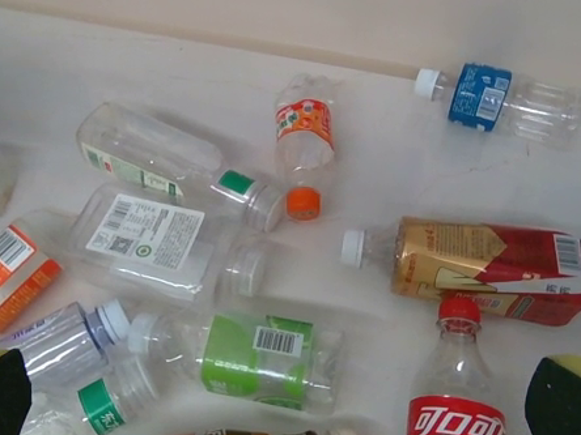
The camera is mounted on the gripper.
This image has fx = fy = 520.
If a box is put right beside the green-labelled bottle at pixel (266, 352) on its right-hand side in the picture, is it horizontally closer to the red-labelled cola bottle at pixel (450, 429) than the green-labelled bottle at pixel (266, 352) is?
[A] no [B] yes
-> [B] yes
After swapping the red-labelled cola bottle at pixel (450, 429) with the green-labelled bottle at pixel (266, 352), is the green-labelled bottle at pixel (266, 352) on the right or left side of the red-labelled cola bottle at pixel (450, 429), as seen by the camera?
[A] right [B] left
-> [A] right
